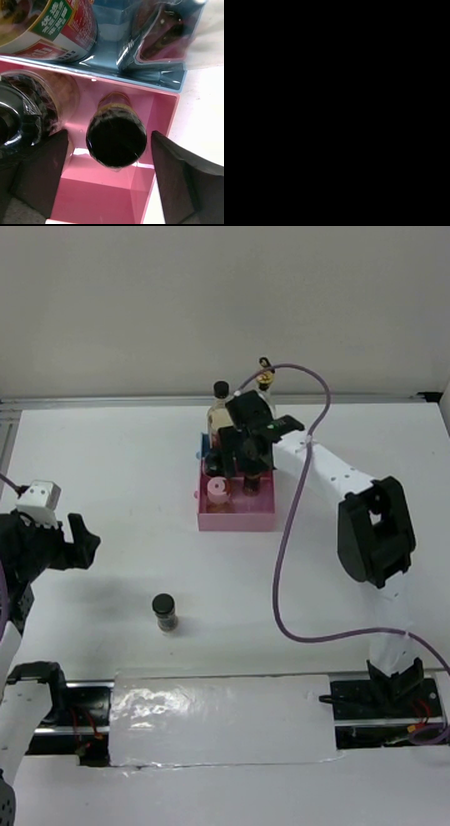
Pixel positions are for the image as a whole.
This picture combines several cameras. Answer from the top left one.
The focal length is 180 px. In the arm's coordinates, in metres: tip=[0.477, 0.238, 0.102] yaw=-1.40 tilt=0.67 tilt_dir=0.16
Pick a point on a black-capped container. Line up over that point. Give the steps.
Black-capped container: pixel (4, 116)
Where the gripper would land: (108, 134)
Offset right in the picture ≈ -0.055 m
Offset up in the picture ≈ 0.026 m
Picture right, in the arm's axes = (cos(yaw), sin(yaw)) = (cos(-1.40), sin(-1.40)) = (0.170, -0.985)
Picture up, in the arm's axes = (-sin(yaw), cos(yaw)) = (0.985, 0.170)
Move = offset right × picture right + offset up × picture up = -0.055 × (0.170, -0.985) + 0.026 × (0.985, 0.170) = (0.016, 0.059) m
Target = tip + move = (0.477, 0.238) + (0.016, 0.059) = (0.493, 0.297) m
Distance to move = √(0.016² + 0.059²) = 0.061 m
Lined up before moving (within 0.02 m)? 0.061 ≥ 0.02, so no
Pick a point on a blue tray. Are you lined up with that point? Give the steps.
Blue tray: pixel (158, 77)
Where the gripper would land: (108, 134)
Offset right in the picture ≈ 0.050 m
Offset up in the picture ≈ 0.044 m
Picture right, in the arm's axes = (cos(yaw), sin(yaw)) = (cos(-1.40), sin(-1.40)) = (0.170, -0.985)
Picture up, in the arm's axes = (-sin(yaw), cos(yaw)) = (0.985, 0.170)
Move = offset right × picture right + offset up × picture up = 0.050 × (0.170, -0.985) + 0.044 × (0.985, 0.170) = (0.052, -0.042) m
Target = tip + move = (0.477, 0.238) + (0.052, -0.042) = (0.529, 0.196) m
Distance to move = √(0.052² + (-0.042)²) = 0.067 m
Lined up (within 0.02 m)? 0.067 ≥ 0.02, so no
